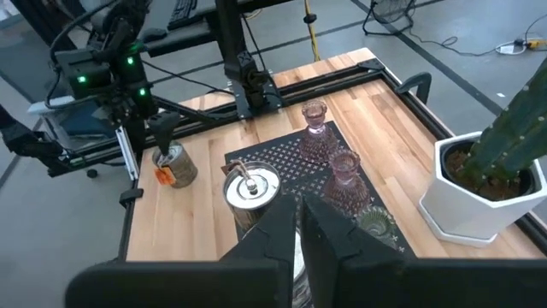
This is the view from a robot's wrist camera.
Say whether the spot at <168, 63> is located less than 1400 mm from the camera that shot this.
No.

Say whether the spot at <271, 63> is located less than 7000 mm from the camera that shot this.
Yes.

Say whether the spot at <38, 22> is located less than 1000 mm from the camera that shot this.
Yes.

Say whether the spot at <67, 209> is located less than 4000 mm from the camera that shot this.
Yes.

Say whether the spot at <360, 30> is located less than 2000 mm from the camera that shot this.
No.

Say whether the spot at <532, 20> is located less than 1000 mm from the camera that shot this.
No.

